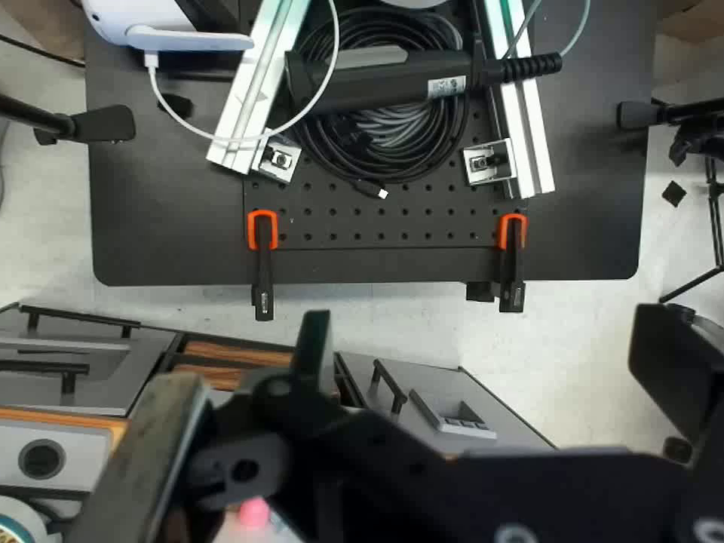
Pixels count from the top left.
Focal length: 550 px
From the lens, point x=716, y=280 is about 1.504 m away.
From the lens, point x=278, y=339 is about 1.323 m away.
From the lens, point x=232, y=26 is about 0.502 m away.
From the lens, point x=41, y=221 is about 1.256 m away.
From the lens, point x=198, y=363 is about 1.137 m away.
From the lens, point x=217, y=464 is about 0.109 m away.
